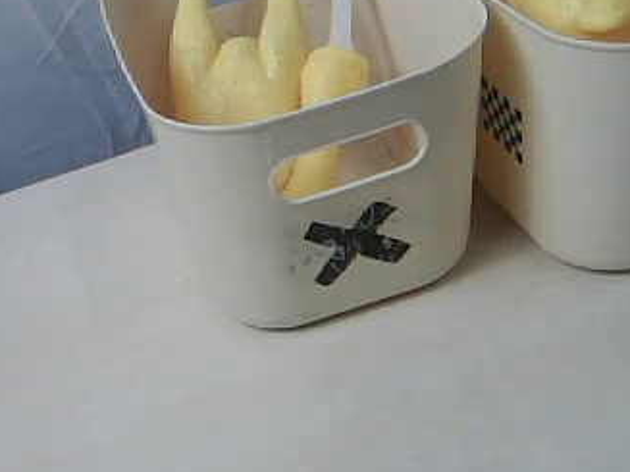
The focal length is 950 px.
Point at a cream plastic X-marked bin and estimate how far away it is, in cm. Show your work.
Position in the image: (278, 261)
Endpoints: (158, 142), (474, 142)
Size in the image = 474 − 158 = 316 px
Actual size ≈ 16.3 cm
Distance = focal length × actual size / size in the image = 950 × 16.3 / 316 = 49.0 cm
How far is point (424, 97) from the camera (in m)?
0.45
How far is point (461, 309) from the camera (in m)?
0.53
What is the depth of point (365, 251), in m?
0.51
